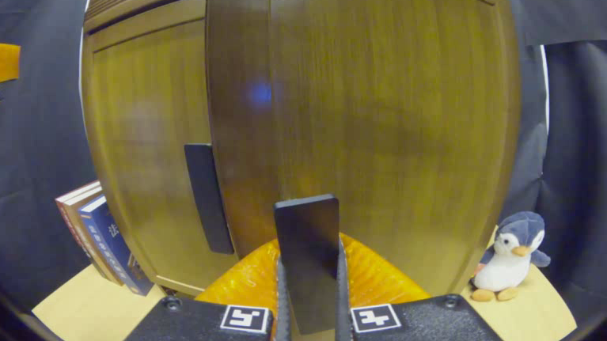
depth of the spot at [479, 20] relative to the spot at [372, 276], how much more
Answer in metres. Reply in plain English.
My estimate is 0.032 meters.
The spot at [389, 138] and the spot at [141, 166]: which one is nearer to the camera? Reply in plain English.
It's the spot at [389, 138].
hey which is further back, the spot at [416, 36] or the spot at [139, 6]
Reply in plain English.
The more distant is the spot at [139, 6].
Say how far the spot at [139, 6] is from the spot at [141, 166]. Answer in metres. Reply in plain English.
Somewhere around 0.224 meters.
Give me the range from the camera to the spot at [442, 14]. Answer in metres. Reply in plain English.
The depth is 0.127 meters.
